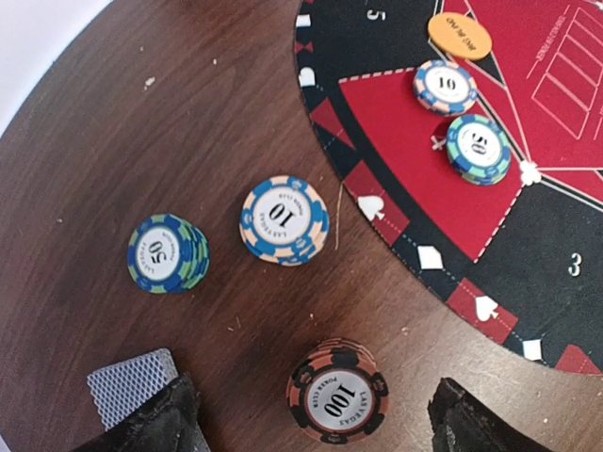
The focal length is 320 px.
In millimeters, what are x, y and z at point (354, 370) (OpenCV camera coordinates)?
(17, 53, 116)

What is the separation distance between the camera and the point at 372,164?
0.560 feet

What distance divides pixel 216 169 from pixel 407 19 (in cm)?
17.6

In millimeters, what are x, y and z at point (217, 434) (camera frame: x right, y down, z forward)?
(-54, 114, 153)

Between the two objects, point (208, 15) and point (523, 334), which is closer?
point (523, 334)

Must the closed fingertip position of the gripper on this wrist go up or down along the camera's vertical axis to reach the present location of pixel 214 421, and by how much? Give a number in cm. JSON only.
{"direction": "down", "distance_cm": 5.3}

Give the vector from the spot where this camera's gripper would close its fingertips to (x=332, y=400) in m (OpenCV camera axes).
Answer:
(0.008, 0.013, 0.021)

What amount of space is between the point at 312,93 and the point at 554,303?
19.4cm

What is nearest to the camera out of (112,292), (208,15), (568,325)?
(568,325)

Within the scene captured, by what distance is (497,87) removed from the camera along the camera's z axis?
173 millimetres

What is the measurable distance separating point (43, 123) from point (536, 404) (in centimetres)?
44.6

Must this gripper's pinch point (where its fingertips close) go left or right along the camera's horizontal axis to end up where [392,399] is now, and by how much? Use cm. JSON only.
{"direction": "right", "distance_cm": 4.2}

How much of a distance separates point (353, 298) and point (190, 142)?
13.8 centimetres

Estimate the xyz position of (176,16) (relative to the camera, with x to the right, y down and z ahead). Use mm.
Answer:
(-119, -195, 219)

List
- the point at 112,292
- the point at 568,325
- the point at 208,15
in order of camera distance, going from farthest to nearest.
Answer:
the point at 208,15
the point at 112,292
the point at 568,325

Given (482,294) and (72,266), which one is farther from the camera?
(72,266)

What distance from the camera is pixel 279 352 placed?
0.159 metres

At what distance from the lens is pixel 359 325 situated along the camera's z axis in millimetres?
158

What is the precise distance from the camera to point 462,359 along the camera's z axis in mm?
148

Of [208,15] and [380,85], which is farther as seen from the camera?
[208,15]

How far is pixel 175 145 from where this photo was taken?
190 millimetres

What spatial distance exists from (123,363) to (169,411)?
0.103m

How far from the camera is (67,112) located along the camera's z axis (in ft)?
0.698

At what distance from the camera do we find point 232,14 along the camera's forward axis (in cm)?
21.0

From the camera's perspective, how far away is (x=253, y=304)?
0.165 metres

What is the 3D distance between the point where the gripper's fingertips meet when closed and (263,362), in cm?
7.2

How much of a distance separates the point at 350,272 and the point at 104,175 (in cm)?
18.3
